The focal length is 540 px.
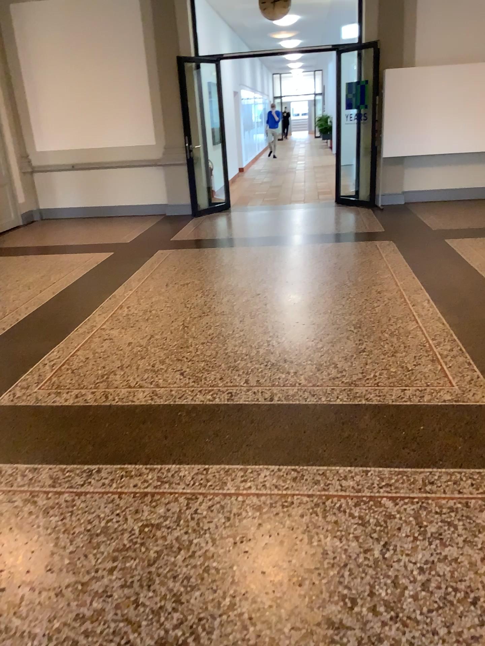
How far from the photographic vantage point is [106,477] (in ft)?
7.63

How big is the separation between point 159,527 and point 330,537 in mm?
640

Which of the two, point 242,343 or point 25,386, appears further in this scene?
point 242,343

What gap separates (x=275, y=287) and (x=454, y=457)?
2.59 m

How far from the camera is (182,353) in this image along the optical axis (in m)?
3.53

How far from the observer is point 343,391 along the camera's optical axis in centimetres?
293

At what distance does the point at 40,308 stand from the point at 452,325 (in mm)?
3307

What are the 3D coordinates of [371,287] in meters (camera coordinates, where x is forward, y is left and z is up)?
(4.50, -1.09, 0.24)

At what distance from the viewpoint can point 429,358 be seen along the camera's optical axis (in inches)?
127

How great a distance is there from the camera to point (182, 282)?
196 inches

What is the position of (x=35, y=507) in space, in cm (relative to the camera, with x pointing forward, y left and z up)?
(218, 83, -78)

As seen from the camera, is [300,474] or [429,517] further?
[300,474]

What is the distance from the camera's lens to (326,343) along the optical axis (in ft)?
11.6

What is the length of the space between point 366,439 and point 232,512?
755 millimetres

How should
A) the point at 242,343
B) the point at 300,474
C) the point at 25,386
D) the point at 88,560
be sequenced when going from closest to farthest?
the point at 88,560
the point at 300,474
the point at 25,386
the point at 242,343

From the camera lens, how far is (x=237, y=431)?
260 cm

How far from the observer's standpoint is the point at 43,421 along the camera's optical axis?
9.25ft

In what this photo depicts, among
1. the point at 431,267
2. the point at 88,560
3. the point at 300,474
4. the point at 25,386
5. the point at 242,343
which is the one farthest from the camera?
the point at 431,267

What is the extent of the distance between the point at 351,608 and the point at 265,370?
1.67 meters

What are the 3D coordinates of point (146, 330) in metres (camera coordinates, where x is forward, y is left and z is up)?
(3.96, 0.70, -0.11)

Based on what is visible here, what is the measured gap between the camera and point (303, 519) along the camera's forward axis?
202 cm

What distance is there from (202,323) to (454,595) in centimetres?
267
